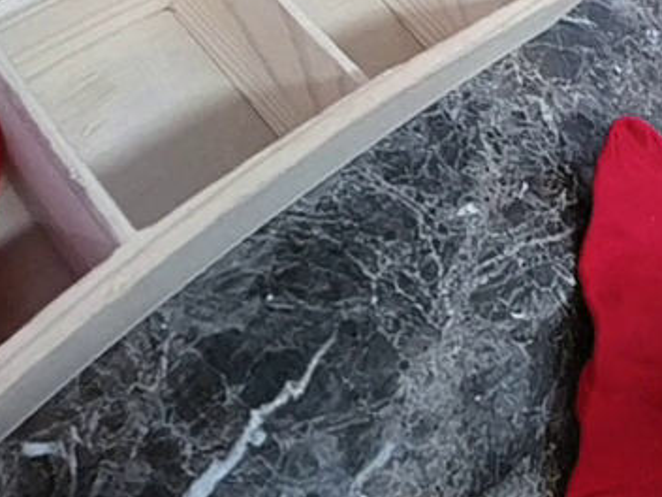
Between pixel x=74, y=296 and pixel x=420, y=136, the greater distance from the camera belongs to pixel x=420, y=136.
Between pixel x=538, y=317 and pixel x=256, y=456, the greater distance from the camera belongs to pixel x=538, y=317.
Between pixel x=183, y=19 and pixel x=256, y=405, the greater distance from the camera belongs to pixel x=183, y=19.
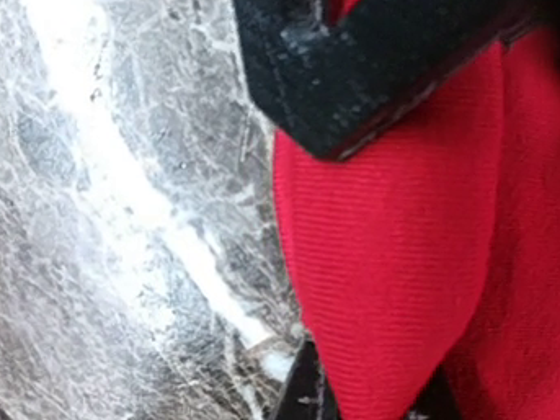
Between pixel x=366, y=136 and pixel x=557, y=118, the greater distance from the camera belongs to pixel x=557, y=118.
Between pixel x=74, y=115 and pixel x=338, y=93, the greater distance from the camera belongs to pixel x=74, y=115.
Between pixel x=485, y=138 and pixel x=528, y=394, the greater distance from the camera belongs to pixel x=528, y=394.
